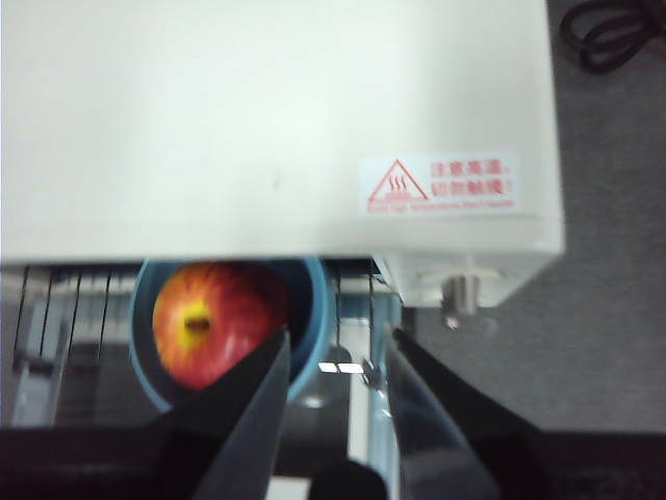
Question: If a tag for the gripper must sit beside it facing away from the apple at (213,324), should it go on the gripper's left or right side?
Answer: right

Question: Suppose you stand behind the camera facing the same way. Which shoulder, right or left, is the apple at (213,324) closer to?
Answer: left

